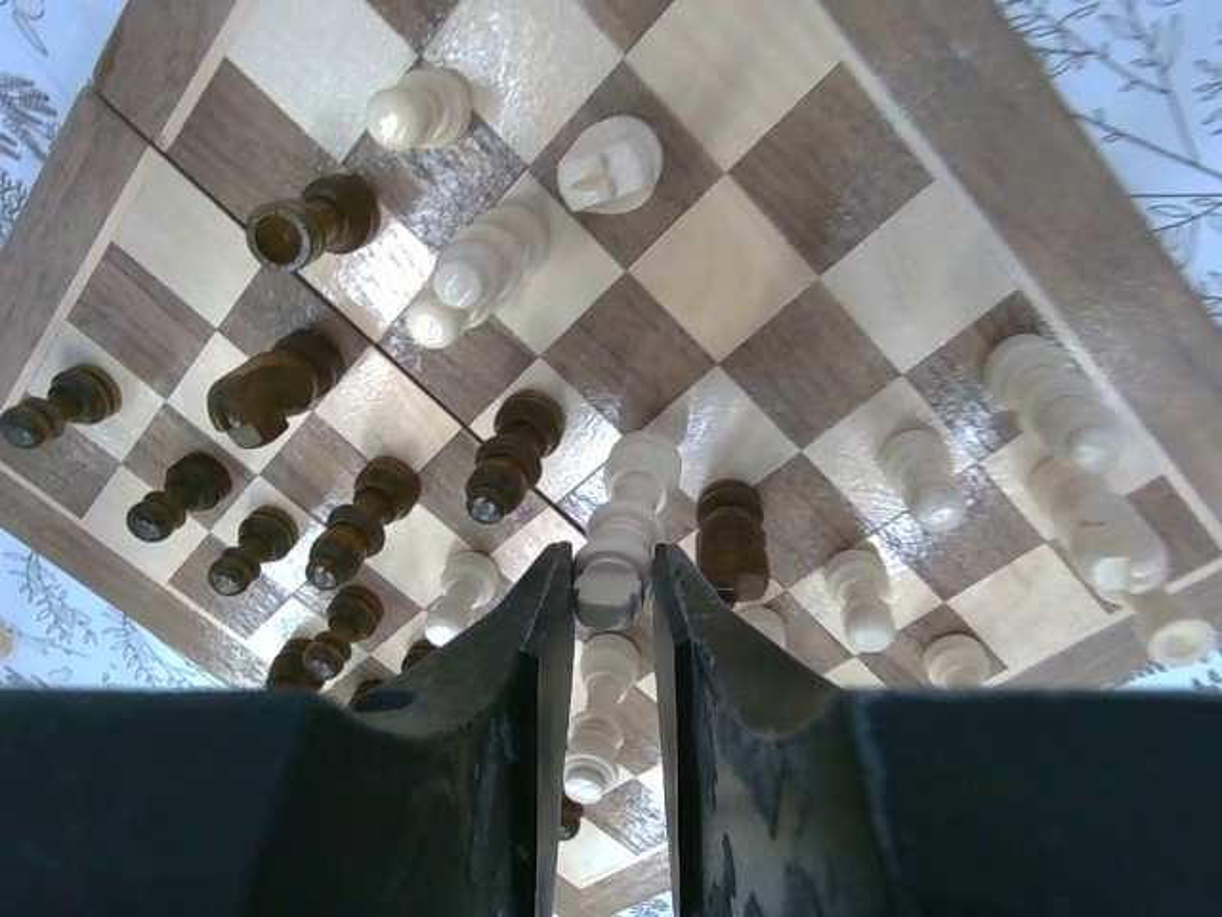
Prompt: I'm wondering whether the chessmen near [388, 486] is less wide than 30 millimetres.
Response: yep

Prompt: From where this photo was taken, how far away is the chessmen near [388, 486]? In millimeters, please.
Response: The depth is 194 millimetres.

